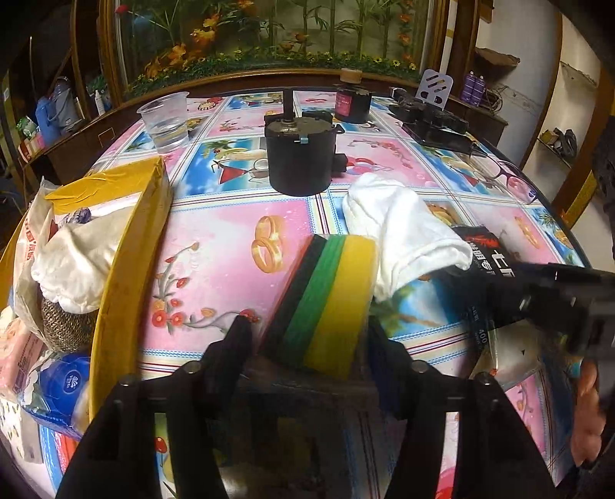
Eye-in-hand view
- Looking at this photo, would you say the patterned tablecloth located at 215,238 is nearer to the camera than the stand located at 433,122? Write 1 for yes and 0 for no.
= 1
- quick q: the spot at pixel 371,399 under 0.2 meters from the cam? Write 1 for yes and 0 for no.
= 1
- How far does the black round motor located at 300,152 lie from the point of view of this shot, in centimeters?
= 16.7
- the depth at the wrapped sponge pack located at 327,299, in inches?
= 4.6
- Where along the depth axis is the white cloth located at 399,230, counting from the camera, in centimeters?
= 14.3
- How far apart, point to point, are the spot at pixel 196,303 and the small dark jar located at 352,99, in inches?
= 13.8
